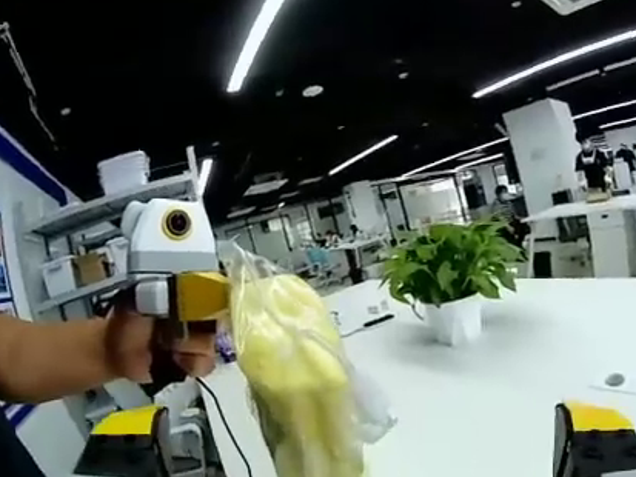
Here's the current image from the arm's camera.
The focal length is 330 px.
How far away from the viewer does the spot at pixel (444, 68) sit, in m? 3.29 metres, roughly.
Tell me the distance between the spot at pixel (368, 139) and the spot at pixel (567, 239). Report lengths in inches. Somewhere around 135 inches.
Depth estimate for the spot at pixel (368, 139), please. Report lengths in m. The depth is 5.14 metres.
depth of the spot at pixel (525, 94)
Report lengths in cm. Maybe 400 centimetres.
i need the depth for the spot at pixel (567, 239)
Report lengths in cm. Around 338 centimetres.
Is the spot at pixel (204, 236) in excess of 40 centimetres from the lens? no
